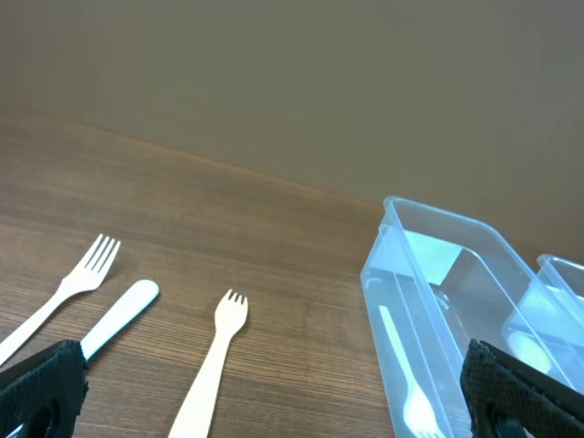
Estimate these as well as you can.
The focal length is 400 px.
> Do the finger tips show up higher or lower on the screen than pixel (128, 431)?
higher
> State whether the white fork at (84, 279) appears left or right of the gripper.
left
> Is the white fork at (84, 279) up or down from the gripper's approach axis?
down
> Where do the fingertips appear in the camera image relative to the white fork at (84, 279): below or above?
below
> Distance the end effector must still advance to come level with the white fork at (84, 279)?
203 millimetres
